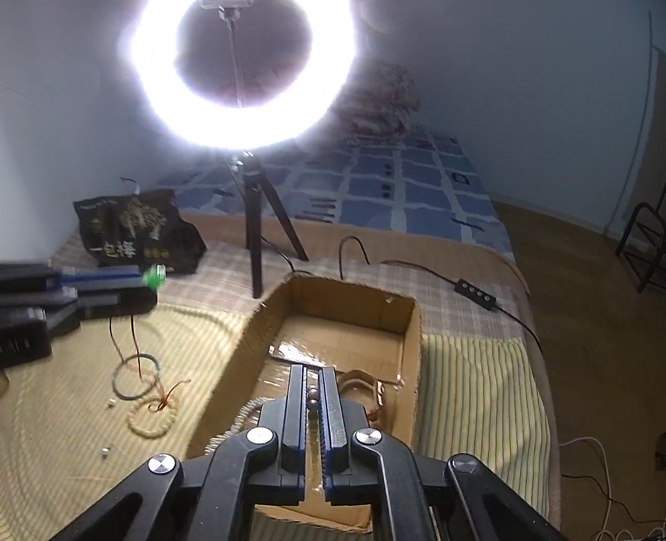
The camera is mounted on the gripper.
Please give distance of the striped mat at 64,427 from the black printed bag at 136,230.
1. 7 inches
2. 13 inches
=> 2
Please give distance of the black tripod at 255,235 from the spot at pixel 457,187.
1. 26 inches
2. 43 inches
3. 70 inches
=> 1
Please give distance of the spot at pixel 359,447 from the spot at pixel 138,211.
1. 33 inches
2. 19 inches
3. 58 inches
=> 2
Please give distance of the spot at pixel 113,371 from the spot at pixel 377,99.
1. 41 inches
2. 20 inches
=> 1
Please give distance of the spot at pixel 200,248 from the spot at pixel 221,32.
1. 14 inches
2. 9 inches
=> 1
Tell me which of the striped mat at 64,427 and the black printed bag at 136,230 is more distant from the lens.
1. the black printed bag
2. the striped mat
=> 1
